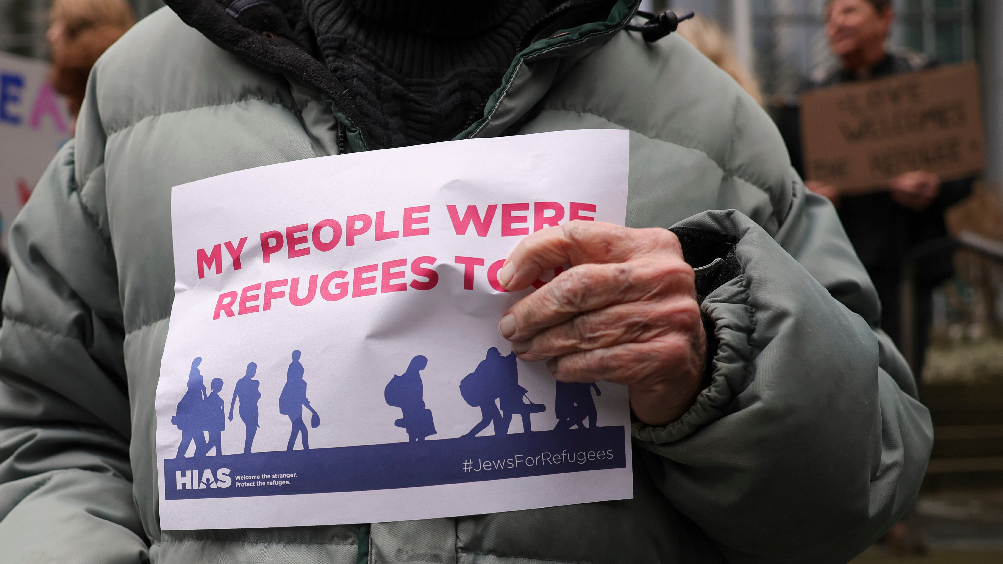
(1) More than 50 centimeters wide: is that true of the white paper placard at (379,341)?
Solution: Nope.
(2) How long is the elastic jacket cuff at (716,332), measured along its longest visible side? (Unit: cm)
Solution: 11.5
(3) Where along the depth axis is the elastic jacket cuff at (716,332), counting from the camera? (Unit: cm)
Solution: 91.7
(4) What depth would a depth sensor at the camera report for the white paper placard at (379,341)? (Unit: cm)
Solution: 93.8
